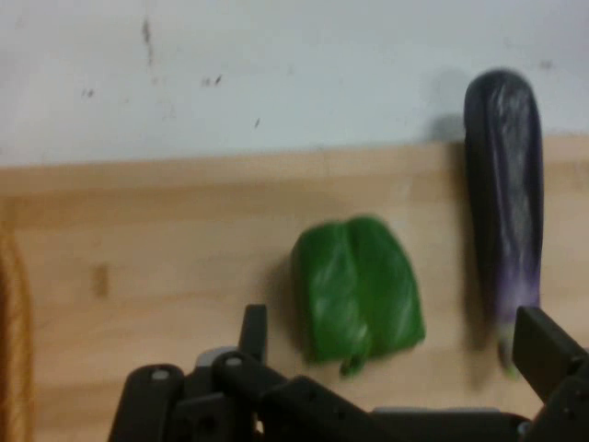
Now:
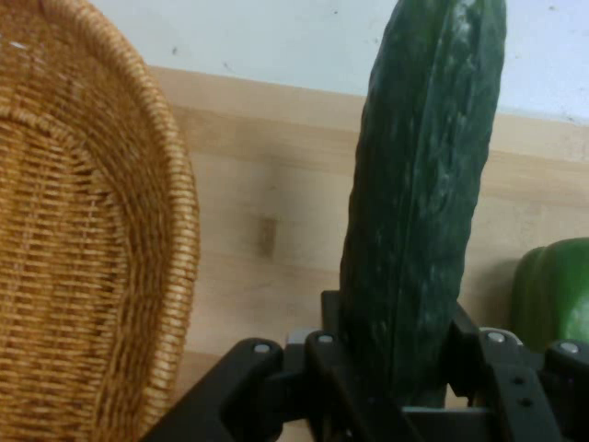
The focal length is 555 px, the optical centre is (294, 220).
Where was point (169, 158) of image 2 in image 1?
out of view
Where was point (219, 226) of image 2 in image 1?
[57, 282]
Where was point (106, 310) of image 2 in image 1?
out of view
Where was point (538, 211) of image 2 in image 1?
[304, 217]
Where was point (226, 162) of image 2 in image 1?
[55, 230]
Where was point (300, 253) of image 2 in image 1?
[129, 288]
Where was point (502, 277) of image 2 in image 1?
[287, 270]
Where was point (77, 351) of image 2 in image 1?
out of view
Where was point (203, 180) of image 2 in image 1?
[37, 248]
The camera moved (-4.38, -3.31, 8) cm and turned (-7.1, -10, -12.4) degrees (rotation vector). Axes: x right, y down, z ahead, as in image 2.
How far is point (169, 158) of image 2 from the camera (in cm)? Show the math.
Same point in image 1: out of view, so can't triangulate
Depth by eye ≈ 19.6 cm
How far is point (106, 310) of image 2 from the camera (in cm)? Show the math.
Same point in image 1: out of view, so can't triangulate
Depth by eye ≈ 25.8 cm
